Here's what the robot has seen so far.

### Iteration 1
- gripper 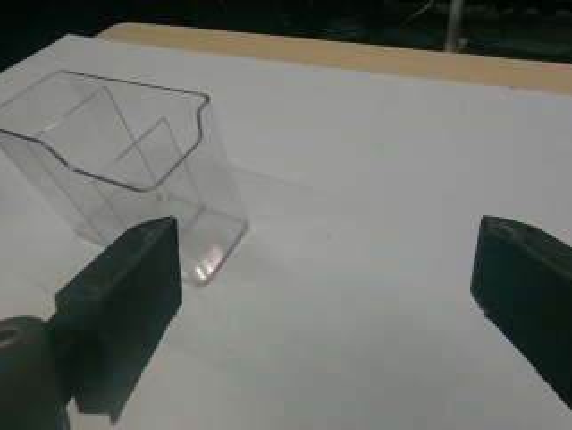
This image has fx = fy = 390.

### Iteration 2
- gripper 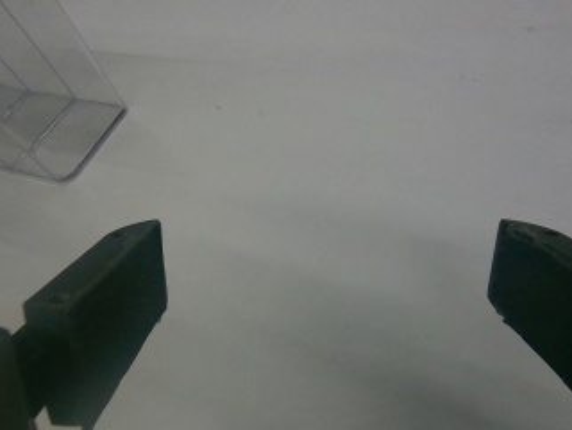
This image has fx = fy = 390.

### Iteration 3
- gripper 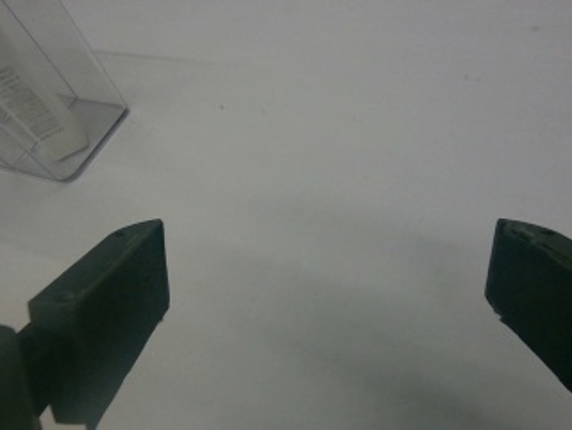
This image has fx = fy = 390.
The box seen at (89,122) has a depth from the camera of 224 millimeters.
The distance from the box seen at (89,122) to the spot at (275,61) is 113 millimeters.
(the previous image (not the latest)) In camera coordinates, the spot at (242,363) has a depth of 135 millimeters.
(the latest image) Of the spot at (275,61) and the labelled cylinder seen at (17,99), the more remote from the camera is the spot at (275,61).
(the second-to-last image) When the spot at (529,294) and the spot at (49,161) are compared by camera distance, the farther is the spot at (49,161).
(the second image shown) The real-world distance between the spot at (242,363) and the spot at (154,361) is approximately 33 millimeters.
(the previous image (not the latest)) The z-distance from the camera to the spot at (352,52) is 217 millimeters.
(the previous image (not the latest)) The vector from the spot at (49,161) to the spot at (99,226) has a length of 63 millimeters.
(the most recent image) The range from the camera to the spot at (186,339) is 144 millimeters.
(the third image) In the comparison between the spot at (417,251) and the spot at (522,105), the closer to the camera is the spot at (417,251).
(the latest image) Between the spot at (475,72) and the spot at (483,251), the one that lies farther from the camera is the spot at (475,72).
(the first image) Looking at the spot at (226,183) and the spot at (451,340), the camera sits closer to the spot at (451,340).
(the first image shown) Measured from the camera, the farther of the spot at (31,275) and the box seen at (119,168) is the spot at (31,275).
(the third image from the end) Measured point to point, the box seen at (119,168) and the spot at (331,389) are 162 millimeters apart.
